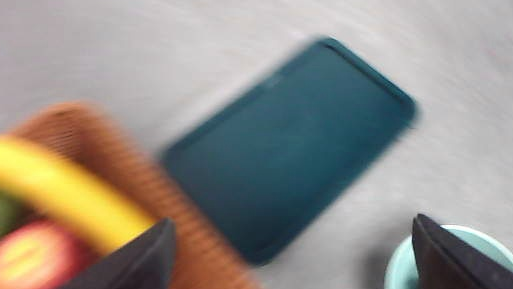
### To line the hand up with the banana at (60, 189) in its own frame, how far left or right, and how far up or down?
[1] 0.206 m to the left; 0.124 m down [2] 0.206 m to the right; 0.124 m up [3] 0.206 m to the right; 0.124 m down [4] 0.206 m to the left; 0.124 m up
1

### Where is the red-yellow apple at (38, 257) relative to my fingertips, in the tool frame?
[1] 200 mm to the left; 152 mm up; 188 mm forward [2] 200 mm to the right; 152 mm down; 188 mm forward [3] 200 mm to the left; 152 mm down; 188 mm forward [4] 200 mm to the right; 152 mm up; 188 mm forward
3

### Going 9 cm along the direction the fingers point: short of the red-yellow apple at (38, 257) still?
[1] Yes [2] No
1

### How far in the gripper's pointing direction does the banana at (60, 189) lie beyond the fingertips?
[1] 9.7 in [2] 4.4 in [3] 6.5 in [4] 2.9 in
1

